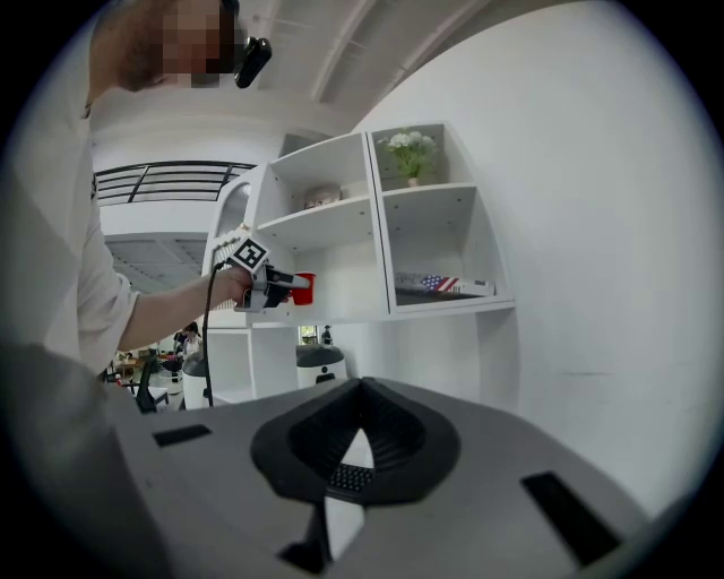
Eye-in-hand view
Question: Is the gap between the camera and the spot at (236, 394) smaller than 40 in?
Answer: yes

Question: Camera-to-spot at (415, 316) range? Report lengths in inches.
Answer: around 13.6 in

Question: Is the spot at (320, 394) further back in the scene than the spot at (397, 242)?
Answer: no

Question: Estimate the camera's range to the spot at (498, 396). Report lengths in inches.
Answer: around 14.1 in

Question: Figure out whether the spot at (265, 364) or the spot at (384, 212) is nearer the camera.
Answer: the spot at (384, 212)

